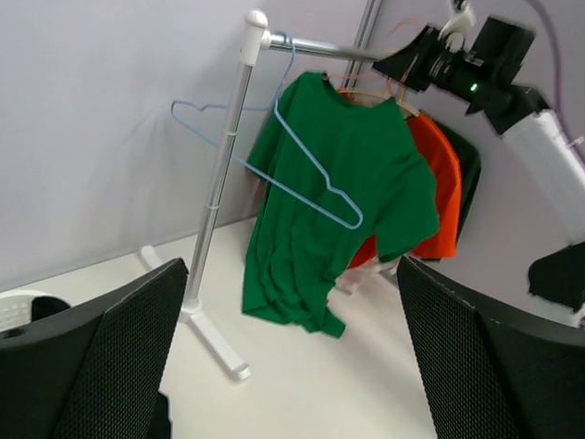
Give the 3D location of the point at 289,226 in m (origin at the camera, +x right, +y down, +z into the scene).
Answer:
(-0.008, 0.017, 0.857)

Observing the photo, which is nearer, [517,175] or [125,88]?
[125,88]

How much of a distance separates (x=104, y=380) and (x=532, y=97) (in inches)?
23.17

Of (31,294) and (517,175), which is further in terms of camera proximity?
(517,175)

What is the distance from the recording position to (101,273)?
0.741m

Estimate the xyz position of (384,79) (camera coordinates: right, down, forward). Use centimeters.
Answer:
(23.5, -35.8, 92.0)

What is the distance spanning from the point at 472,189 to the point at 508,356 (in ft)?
2.624

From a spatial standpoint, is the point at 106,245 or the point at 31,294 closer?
the point at 31,294

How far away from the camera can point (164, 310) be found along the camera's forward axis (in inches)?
4.92

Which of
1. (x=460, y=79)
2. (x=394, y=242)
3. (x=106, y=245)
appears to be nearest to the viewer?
(x=460, y=79)

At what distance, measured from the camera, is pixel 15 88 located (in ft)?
1.675

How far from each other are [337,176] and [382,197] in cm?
10.8

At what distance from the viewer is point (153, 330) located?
11.6 cm

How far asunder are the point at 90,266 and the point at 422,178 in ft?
2.246

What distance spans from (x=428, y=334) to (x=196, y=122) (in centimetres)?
71.6

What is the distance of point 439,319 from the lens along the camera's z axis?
0.108 meters

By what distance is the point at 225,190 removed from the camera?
919 millimetres

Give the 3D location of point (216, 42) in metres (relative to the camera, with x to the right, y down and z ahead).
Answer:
(-0.143, -0.332, 0.677)

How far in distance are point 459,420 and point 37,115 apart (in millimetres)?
659

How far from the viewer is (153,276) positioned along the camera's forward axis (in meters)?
0.121

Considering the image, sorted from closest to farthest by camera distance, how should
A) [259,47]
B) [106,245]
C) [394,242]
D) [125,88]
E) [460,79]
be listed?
[259,47], [460,79], [125,88], [394,242], [106,245]

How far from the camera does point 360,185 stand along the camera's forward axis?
708mm

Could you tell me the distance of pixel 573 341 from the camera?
6.5 centimetres
